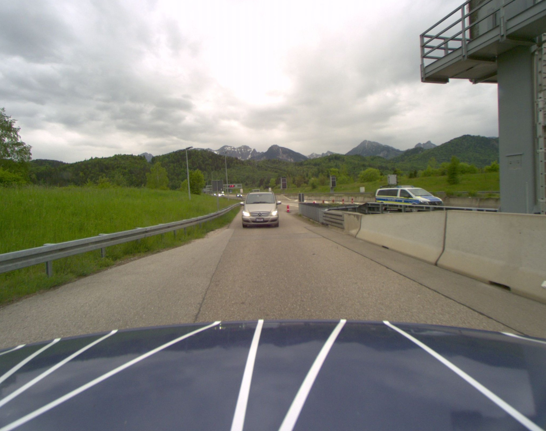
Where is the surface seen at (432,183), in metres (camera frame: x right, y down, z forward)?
(33.71, -6.97, 53.11)

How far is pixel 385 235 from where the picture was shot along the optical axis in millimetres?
7215

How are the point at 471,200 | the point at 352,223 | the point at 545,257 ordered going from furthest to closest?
the point at 471,200 > the point at 352,223 > the point at 545,257

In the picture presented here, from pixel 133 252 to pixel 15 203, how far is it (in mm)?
5859

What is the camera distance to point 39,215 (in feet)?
27.0

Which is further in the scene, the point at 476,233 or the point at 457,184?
the point at 457,184

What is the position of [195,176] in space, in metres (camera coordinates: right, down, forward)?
(-16.96, -8.53, 51.58)

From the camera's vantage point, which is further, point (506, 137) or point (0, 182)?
point (0, 182)

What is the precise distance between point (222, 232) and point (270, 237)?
331 centimetres

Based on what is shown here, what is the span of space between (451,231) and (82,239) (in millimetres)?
9708

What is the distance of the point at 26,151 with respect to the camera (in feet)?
96.4

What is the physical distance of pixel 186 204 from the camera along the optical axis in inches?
739

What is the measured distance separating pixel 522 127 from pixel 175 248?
9.99 m

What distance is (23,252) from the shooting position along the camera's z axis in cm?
581

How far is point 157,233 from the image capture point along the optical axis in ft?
26.1

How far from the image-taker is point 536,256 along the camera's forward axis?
143 inches

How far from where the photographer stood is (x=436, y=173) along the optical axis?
208ft

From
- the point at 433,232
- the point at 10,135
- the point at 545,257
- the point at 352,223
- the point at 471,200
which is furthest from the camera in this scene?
the point at 10,135

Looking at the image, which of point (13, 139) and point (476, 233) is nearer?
point (476, 233)

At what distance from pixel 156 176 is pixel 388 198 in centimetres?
5365

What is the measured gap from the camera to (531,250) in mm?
3687

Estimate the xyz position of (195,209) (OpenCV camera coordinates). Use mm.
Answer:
(-5639, -448, 17393)

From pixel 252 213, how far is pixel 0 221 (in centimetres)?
865
